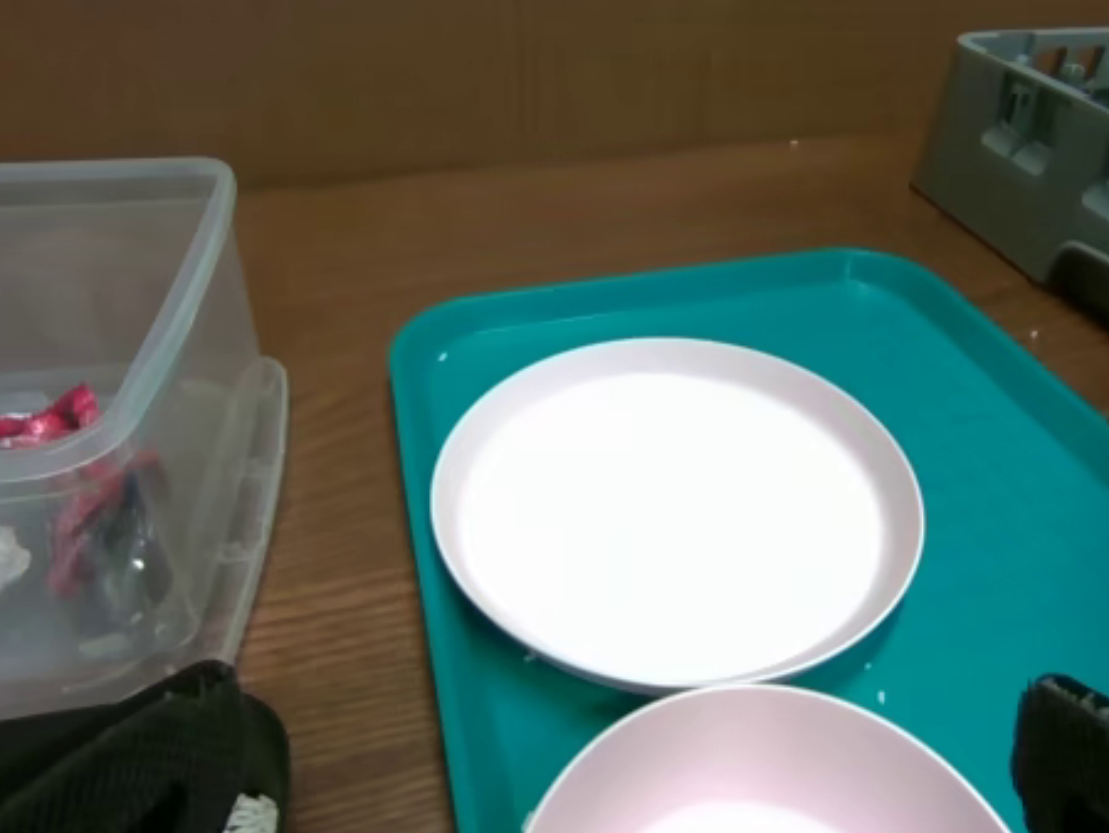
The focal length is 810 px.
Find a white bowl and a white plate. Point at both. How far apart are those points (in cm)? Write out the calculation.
White bowl: at (744, 774), depth ≈ 21.4 cm
White plate: at (677, 510), depth ≈ 31.9 cm
Offset across the image ≈ 6.1 cm
Depth offset = 31.9 − 21.4 = 10.5 cm
Straight-line distance = √(offset across the image² + depth offset²) = √(6.1² + 10.5²) = 12.1 cm
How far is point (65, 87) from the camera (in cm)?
48.8
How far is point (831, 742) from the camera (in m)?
0.209
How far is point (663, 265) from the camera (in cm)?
48.7
